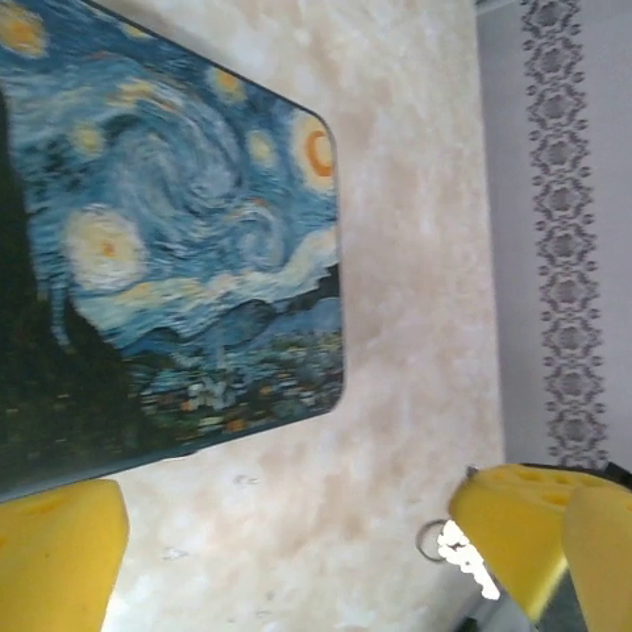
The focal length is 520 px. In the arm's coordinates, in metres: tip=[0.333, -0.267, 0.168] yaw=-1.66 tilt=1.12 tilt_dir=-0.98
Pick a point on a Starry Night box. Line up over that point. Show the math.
Starry Night box: at (134, 302)
Going straight down, the gripper lands at: (96, 472)
Offset right in the picture ≈ 0.007 m
Offset up in the picture ≈ 0.047 m
Picture right, in the arm's axes = (cos(yaw), sin(yaw)) = (cos(-1.66), sin(-1.66)) = (-0.089, -0.996)
Picture up, in the arm's axes = (-sin(yaw), cos(yaw)) = (0.996, -0.089)
Move = offset right · picture right + offset up · picture up = 0.007 · (-0.089, -0.996) + 0.047 · (0.996, -0.089) = (0.046, -0.011) m
New position = tip + move = (0.333, -0.267) + (0.046, -0.011) = (0.379, -0.278) m
Distance to move = √(0.046² + (-0.011)²) = 0.047 m
Lined up already (within 0.02 m)? 0.047 ≥ 0.02, so no
